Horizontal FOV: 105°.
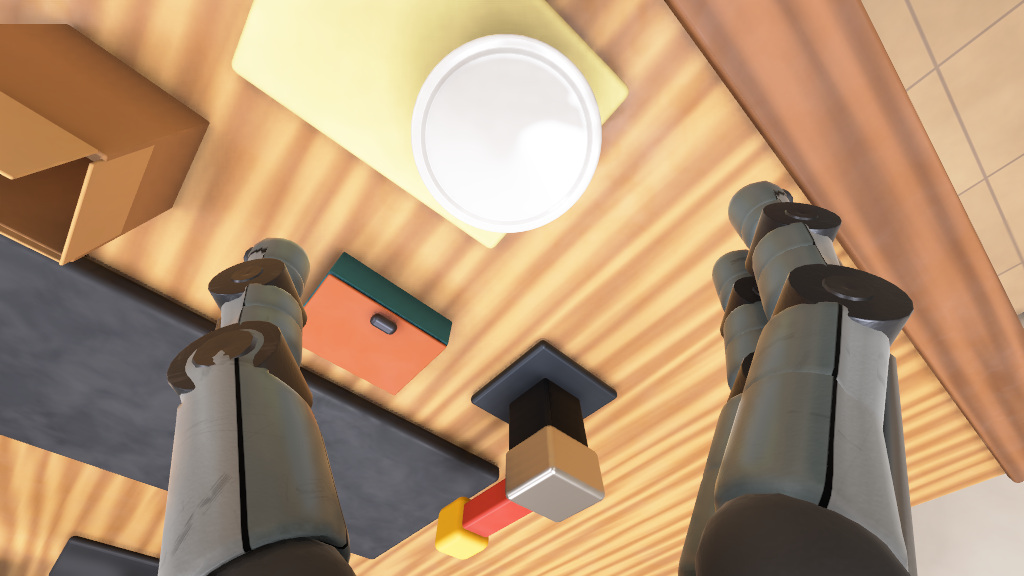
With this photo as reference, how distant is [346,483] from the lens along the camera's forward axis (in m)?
0.515

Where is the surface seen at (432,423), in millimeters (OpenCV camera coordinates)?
(-97, 166, 482)

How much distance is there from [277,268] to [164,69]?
0.278 metres

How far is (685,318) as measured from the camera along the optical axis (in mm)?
392

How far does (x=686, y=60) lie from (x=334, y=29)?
0.757 ft

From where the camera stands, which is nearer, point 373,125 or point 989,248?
point 373,125

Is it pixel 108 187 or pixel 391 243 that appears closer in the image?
pixel 108 187

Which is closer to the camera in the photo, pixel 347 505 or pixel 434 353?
pixel 434 353

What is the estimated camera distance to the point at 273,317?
0.092 meters

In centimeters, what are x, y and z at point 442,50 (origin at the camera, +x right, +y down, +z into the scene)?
(-4.5, -15.3, 25.3)

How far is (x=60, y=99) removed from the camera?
21.6 cm

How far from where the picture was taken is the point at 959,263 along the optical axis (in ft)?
1.134

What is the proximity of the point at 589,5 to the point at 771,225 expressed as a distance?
0.227 meters

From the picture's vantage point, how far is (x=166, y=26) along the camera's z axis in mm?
256

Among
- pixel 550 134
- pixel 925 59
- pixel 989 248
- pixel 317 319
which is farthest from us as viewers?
pixel 989 248

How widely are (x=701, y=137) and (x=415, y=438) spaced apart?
0.424 m

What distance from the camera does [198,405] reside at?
0.219 ft

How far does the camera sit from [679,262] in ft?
1.167

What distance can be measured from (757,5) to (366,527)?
72.5cm

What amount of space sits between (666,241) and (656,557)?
627 mm

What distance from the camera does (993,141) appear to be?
1.033 metres

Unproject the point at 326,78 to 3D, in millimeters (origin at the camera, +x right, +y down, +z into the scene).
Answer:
(-123, -139, 262)

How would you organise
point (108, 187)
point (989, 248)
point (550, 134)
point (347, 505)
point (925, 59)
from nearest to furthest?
point (550, 134)
point (108, 187)
point (347, 505)
point (925, 59)
point (989, 248)
